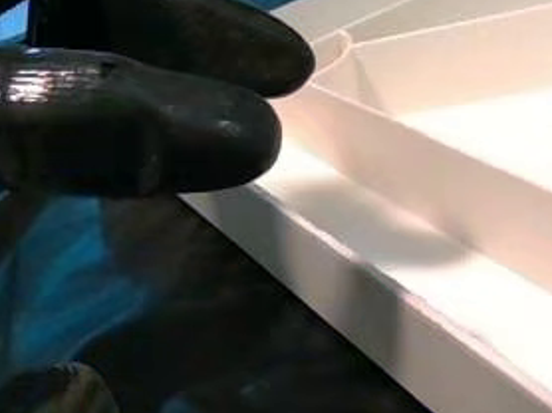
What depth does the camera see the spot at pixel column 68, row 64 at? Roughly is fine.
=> I'd say 5 in.
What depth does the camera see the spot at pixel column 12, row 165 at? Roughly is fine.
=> I'd say 5 in.
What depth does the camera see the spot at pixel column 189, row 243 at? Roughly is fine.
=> I'd say 10 in.
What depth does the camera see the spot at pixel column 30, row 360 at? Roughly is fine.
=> I'd say 9 in.
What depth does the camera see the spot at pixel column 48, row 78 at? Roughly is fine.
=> I'd say 5 in.
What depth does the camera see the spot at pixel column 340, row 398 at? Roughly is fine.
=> I'd say 7 in.
